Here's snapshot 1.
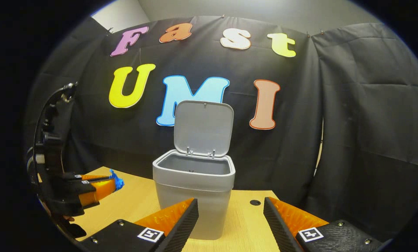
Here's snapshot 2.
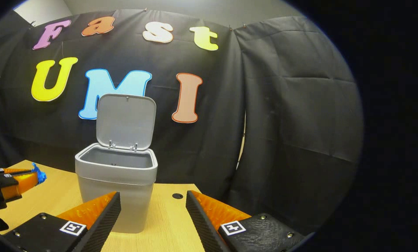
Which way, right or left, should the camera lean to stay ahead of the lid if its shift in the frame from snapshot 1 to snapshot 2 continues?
left
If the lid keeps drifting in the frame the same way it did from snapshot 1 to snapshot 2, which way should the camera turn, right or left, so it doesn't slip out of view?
left
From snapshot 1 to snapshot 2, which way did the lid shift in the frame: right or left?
left
